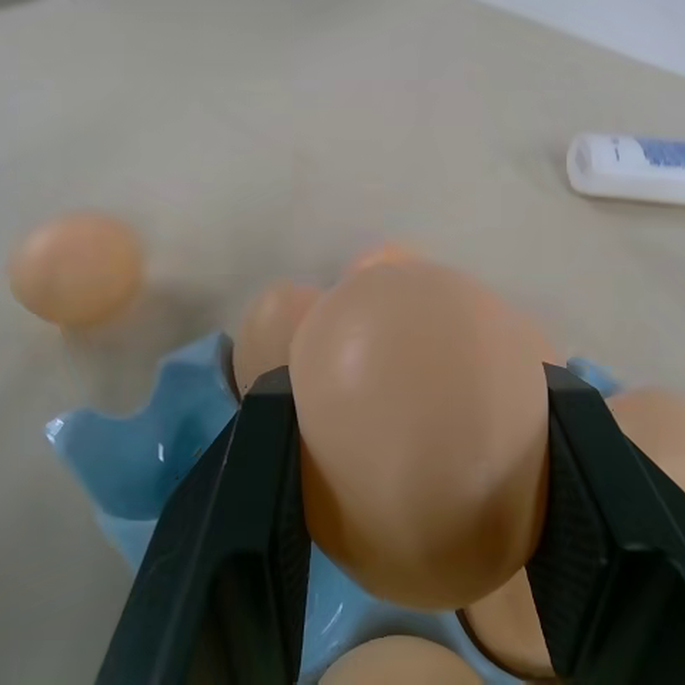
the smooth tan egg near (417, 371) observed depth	6.9 centimeters
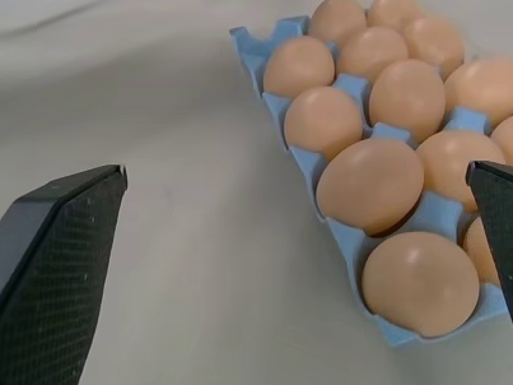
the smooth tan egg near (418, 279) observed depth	19.9 centimeters
